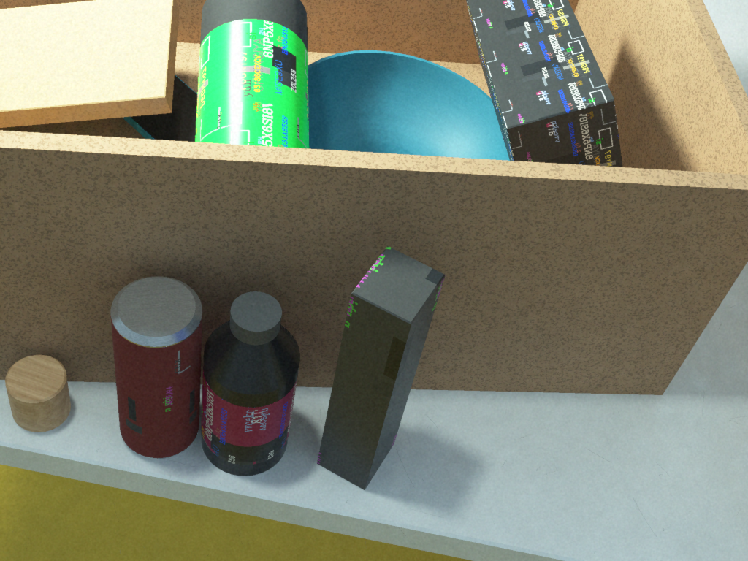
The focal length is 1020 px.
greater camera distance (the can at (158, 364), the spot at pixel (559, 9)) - The spot at pixel (559, 9)
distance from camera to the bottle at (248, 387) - 61.3cm
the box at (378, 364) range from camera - 59.3cm
